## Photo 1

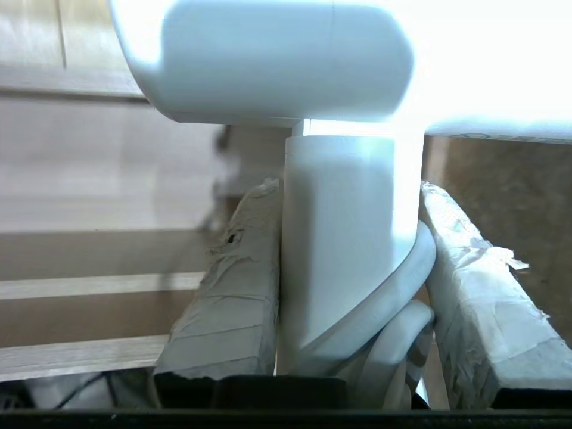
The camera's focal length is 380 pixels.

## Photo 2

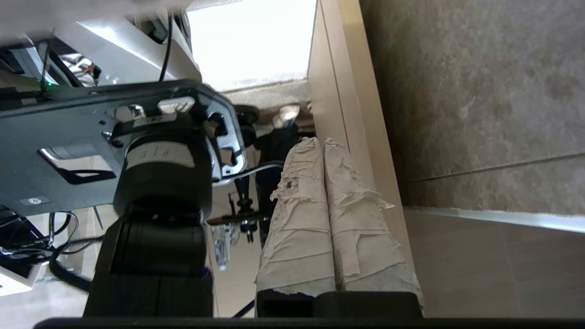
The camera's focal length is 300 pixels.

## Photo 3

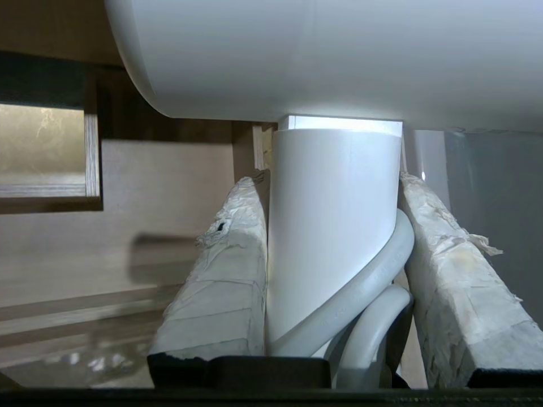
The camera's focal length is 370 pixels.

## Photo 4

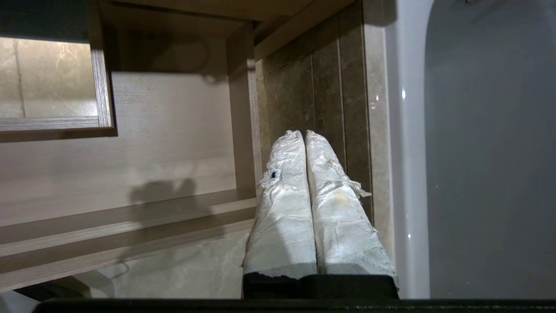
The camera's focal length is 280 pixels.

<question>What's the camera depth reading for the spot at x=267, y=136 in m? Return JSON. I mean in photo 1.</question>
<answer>{"result_m": 0.466}</answer>
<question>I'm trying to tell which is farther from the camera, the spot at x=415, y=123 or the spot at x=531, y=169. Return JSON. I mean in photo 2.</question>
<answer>{"result": "spot at x=415, y=123"}</answer>
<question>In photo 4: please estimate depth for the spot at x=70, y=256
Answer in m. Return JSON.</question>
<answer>{"result_m": 0.381}</answer>
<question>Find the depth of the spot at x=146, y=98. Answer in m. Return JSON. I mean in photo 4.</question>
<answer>{"result_m": 0.583}</answer>
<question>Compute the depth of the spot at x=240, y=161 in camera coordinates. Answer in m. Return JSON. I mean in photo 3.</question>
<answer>{"result_m": 0.741}</answer>
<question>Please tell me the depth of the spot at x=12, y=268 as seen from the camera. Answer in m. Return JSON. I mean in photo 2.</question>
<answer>{"result_m": 0.429}</answer>
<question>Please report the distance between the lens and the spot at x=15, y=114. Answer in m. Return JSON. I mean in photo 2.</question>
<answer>{"result_m": 0.264}</answer>
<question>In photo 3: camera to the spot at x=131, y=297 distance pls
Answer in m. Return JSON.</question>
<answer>{"result_m": 0.612}</answer>
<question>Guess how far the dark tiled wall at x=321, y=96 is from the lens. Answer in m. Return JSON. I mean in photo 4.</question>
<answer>{"result_m": 0.560}</answer>
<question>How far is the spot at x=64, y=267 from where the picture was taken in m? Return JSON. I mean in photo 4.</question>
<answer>{"result_m": 0.366}</answer>
